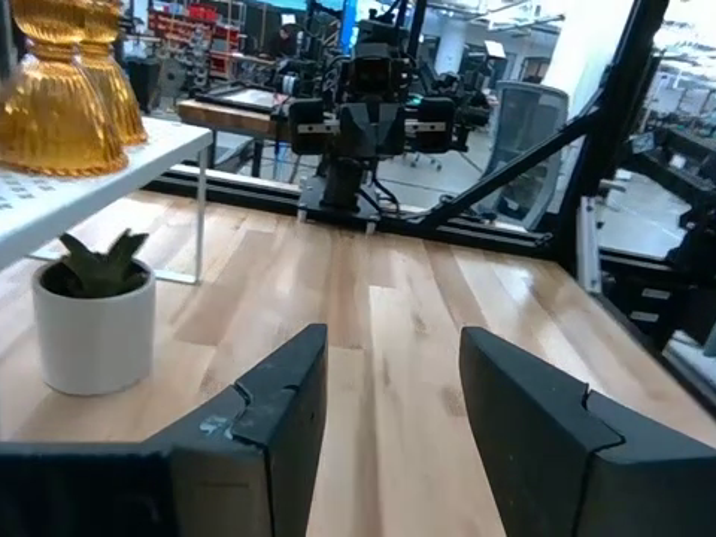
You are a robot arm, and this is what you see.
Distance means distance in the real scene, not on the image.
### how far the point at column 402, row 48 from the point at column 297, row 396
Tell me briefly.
Around 0.580 m, point to point.

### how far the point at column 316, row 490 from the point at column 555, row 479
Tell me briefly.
Around 0.253 m, point to point.

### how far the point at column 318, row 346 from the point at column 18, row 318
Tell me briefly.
Around 0.404 m, point to point.

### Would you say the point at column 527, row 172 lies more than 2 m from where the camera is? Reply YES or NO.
NO.

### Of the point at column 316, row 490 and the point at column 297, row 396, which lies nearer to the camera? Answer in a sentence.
It looks like the point at column 297, row 396 is nearer.

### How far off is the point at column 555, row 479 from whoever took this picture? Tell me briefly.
0.067 m.

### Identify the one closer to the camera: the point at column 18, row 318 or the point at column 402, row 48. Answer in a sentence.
The point at column 18, row 318 is nearer the lens.

